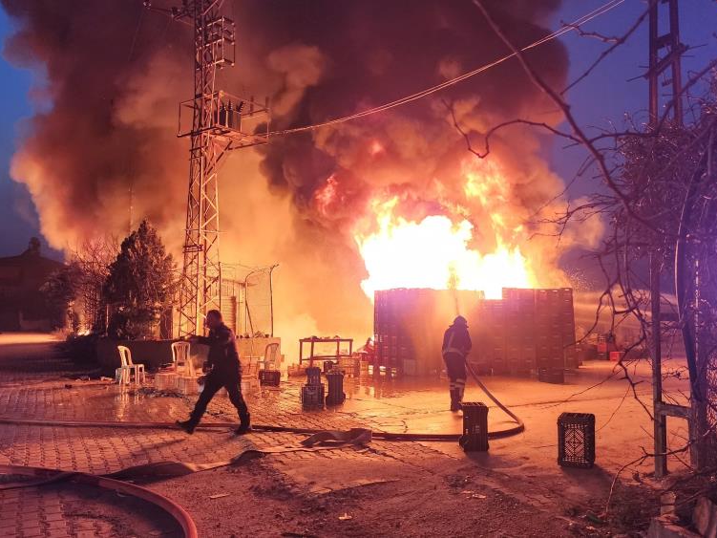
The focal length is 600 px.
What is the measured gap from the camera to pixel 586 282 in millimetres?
31033

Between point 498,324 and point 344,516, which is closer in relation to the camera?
point 344,516

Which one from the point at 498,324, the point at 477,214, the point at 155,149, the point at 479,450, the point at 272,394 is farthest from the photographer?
the point at 155,149

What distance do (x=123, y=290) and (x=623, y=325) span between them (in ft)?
67.8

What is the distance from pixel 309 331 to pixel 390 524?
29497 mm

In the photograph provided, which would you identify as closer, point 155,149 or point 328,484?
point 328,484

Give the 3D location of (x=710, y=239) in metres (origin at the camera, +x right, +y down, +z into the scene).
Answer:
(1.60, -0.13, 2.65)

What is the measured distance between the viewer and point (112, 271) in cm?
1933

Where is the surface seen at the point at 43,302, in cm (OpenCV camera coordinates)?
(-3360, 357, 6715)

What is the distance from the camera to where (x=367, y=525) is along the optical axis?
15.8 feet

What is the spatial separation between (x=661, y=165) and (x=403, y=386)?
1118cm

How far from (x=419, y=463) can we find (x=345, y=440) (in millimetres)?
1328

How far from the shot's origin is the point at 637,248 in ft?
12.6

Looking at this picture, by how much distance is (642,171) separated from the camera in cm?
268

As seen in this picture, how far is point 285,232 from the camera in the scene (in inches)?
1433

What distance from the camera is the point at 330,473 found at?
6283 mm

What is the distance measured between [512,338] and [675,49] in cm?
1209

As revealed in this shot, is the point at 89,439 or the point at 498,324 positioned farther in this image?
the point at 498,324

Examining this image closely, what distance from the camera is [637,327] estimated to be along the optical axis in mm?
23722

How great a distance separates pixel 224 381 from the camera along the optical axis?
28.2ft

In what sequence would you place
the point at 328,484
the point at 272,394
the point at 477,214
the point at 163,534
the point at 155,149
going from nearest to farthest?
1. the point at 163,534
2. the point at 328,484
3. the point at 272,394
4. the point at 477,214
5. the point at 155,149

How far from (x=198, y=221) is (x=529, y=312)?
1093cm

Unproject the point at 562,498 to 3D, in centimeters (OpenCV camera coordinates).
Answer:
(183, 205, 530)
